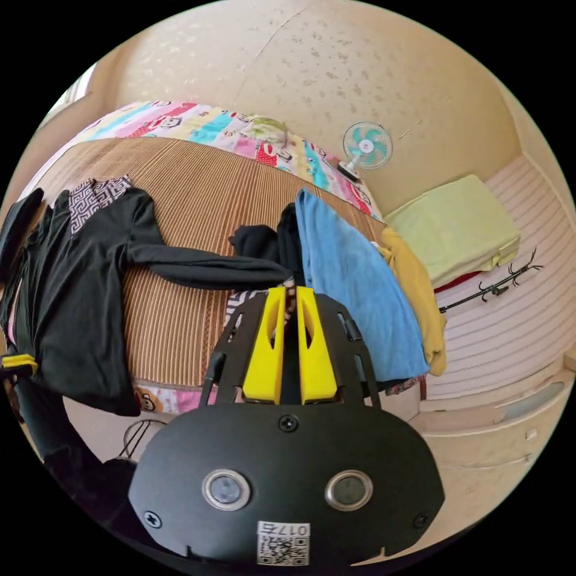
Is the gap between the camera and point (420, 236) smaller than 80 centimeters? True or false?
False
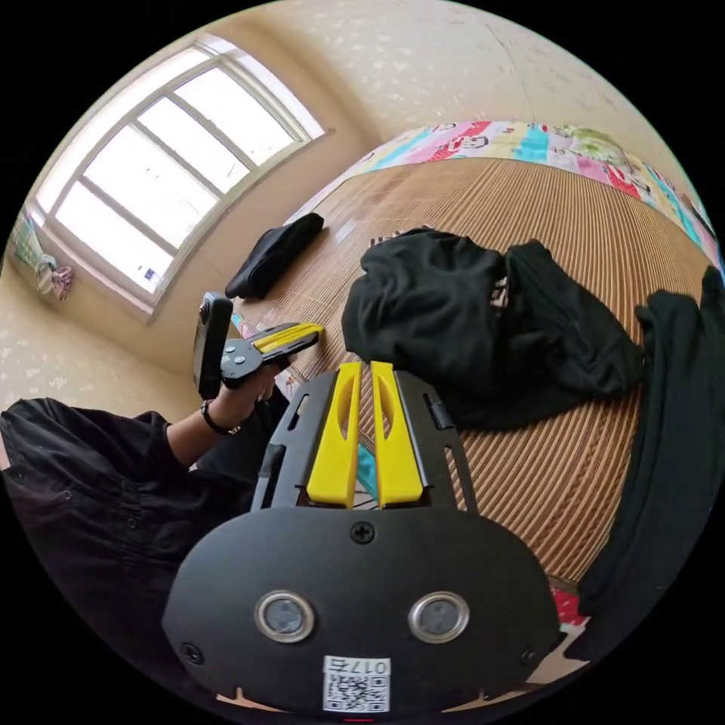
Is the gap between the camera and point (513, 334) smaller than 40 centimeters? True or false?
True
